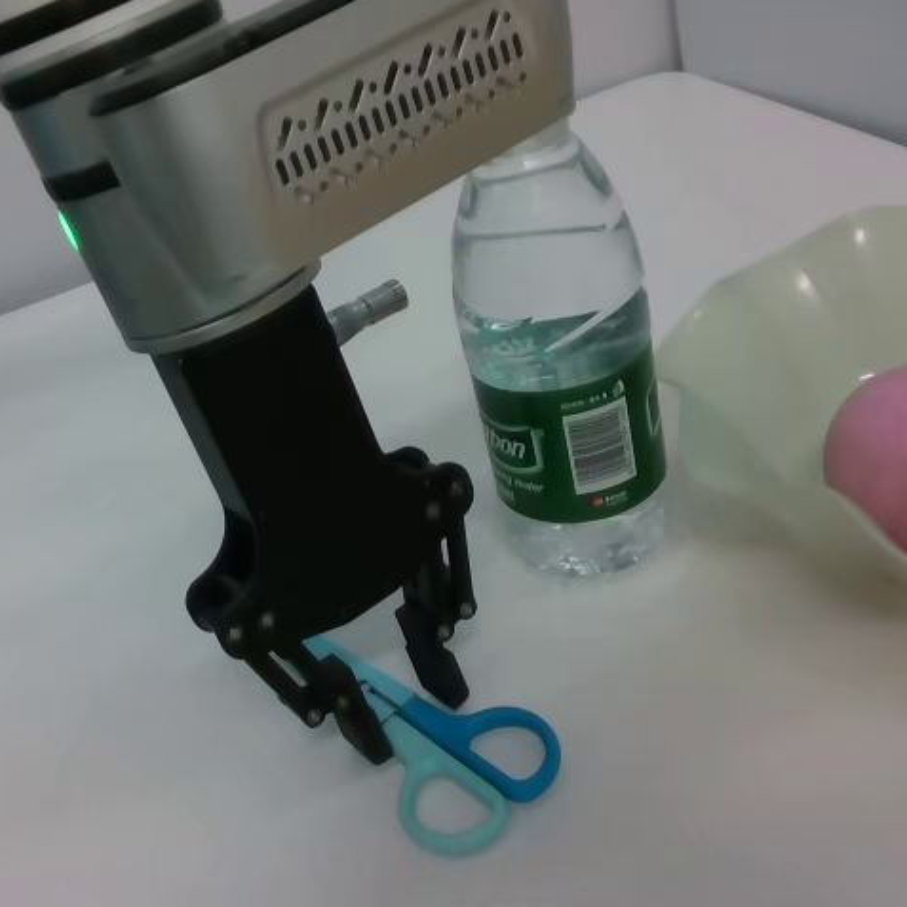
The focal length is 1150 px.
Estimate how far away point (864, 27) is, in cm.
61.8
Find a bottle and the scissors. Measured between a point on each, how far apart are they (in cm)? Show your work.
Bottle: pixel (550, 274), depth ≈ 34.6 cm
Scissors: pixel (432, 740), depth ≈ 35.3 cm
Gap across the image ≈ 14.6 cm
Depth gap = 35.3 − 34.6 = 0.7 cm
Straight-line distance = √(gap across the image² + depth gap²) = √(14.6² + 0.7²) = 14.6 cm
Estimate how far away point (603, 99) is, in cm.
79.1
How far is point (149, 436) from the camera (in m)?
0.570
